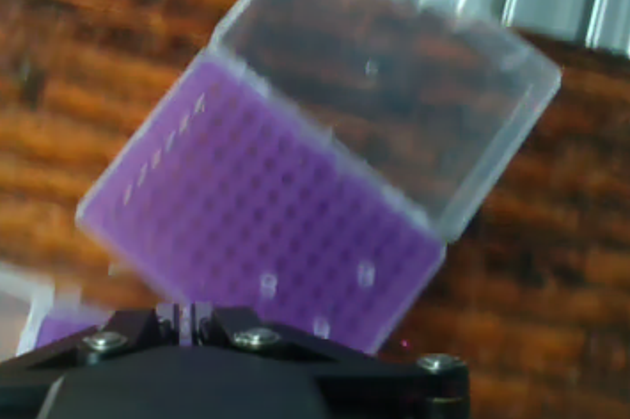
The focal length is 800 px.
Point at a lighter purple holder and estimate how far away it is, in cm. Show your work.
Pixel: (231, 203)
Opposite edges: (140, 129), (388, 331)
Apparent size = √((388 - 140)² + (331 - 129)²) = 320 px
True size ≈ 12.3 cm
Distance = focal length × true size / apparent size = 800 × 12.3 / 320 = 30.8 cm
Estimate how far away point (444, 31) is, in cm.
35.8
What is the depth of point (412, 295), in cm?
31.0
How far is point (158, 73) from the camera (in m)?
0.358
